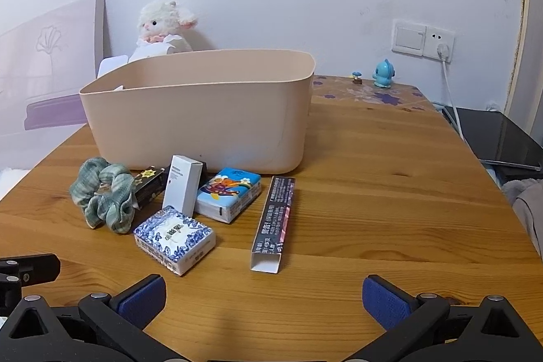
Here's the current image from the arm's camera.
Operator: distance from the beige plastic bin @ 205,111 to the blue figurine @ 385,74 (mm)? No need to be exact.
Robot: 541 millimeters
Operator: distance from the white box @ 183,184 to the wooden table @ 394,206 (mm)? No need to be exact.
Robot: 226 millimeters
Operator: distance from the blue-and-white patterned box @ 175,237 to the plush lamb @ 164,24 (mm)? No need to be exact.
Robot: 606 millimeters
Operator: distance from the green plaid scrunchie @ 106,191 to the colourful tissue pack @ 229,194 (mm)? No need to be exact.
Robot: 134 millimeters
